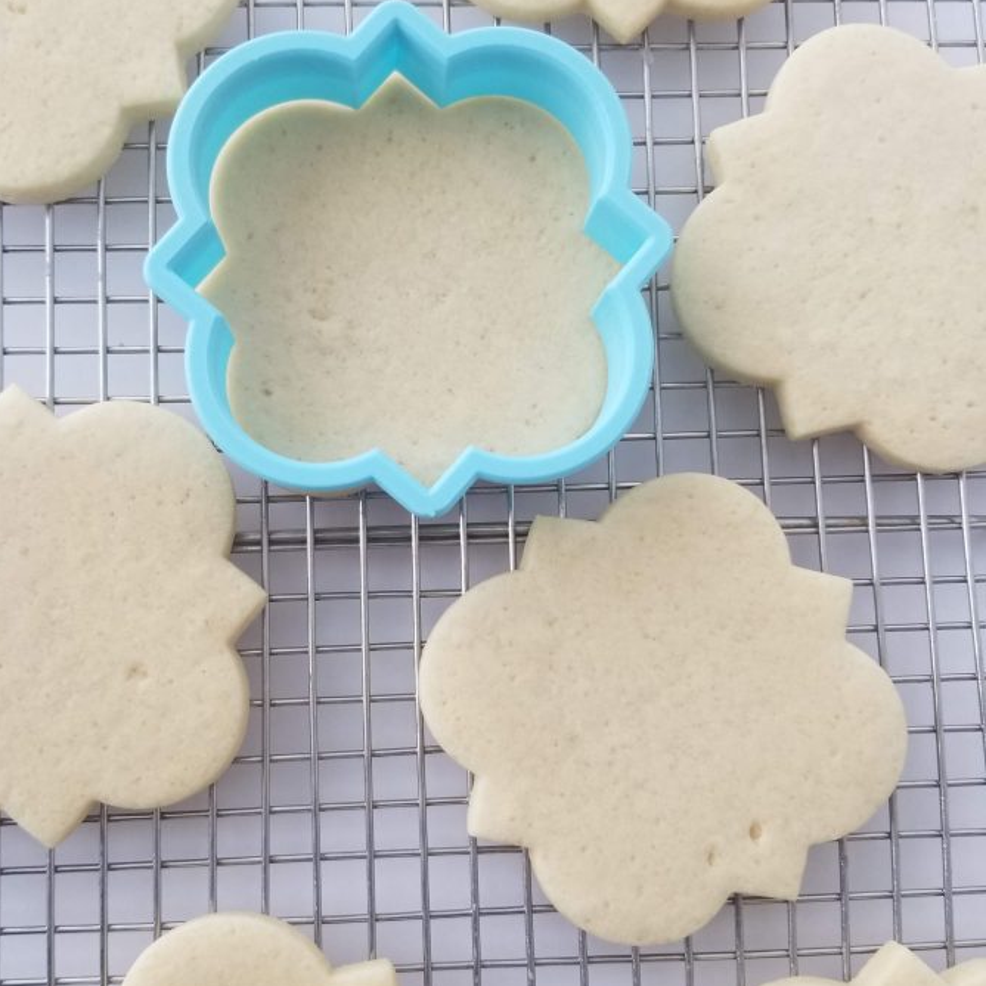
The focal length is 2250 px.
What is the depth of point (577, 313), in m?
0.427
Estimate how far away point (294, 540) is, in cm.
43.1
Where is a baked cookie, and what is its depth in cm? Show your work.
Position in the image: (660, 707)
Edges: (428, 644), (896, 775)
Size in pixels = sqrt((896 - 428)^2 + (775 - 644)^2) = 486 px
True size ≈ 9.0 cm
Distance = focal length * true size / size in pixels = 2250 * 9.0 / 486 = 41.7 cm
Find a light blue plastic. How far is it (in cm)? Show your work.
Position in the image: (440, 83)
Edges: (169, 146), (641, 291)
Size in pixels = sqrt((641 - 169)^2 + (291 - 146)^2) = 494 px
True size ≈ 8.9 cm
Distance = focal length * true size / size in pixels = 2250 * 8.9 / 494 = 40.5 cm
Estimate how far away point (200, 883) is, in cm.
42.5
